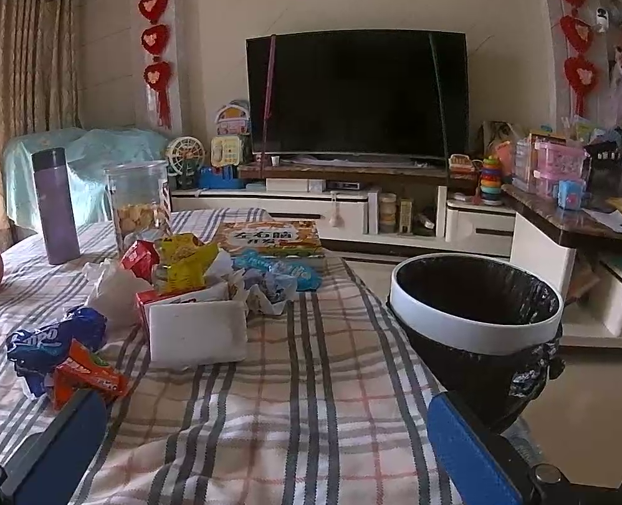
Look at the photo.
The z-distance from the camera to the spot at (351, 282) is 1.4 feet.
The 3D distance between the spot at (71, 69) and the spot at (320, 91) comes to 6.5 feet.
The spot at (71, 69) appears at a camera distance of 7.5 feet.
